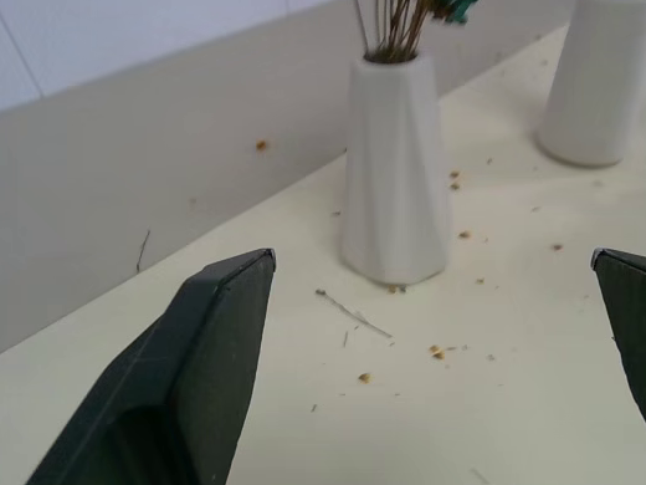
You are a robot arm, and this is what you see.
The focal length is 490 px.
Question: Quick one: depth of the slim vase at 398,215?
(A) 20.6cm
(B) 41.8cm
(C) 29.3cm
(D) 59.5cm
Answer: (C) 29.3cm

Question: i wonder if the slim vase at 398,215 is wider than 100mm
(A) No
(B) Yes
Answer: (A) No

